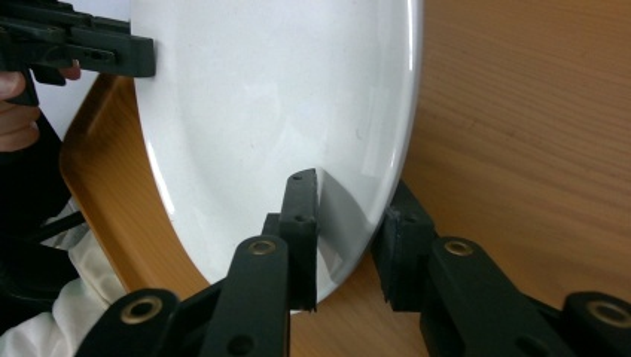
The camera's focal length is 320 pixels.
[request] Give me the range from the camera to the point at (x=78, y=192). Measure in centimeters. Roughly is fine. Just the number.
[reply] 25
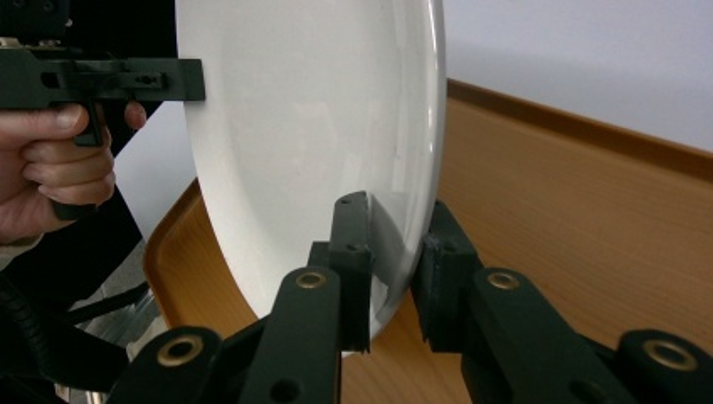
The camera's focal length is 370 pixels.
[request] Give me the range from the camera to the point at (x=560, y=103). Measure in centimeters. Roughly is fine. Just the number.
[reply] 22
